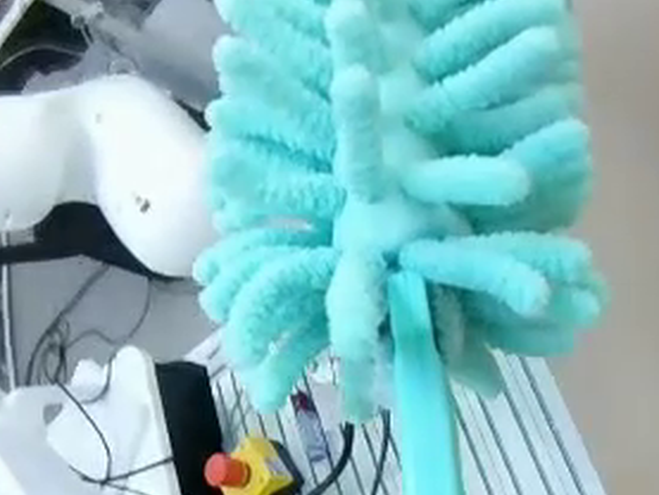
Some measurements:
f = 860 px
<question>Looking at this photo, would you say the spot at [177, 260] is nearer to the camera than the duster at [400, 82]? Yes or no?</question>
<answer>no</answer>
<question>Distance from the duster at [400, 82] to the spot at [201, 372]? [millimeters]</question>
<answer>Around 1009 mm.</answer>
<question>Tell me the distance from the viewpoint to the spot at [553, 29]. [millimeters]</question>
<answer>It's 161 mm away.</answer>
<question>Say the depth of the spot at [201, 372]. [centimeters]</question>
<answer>It's roughly 113.7 cm from the lens.</answer>
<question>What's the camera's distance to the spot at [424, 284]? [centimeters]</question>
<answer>Roughly 15.7 cm from the viewpoint.</answer>
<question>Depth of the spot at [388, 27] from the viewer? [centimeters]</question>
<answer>Depth: 16.8 cm.</answer>
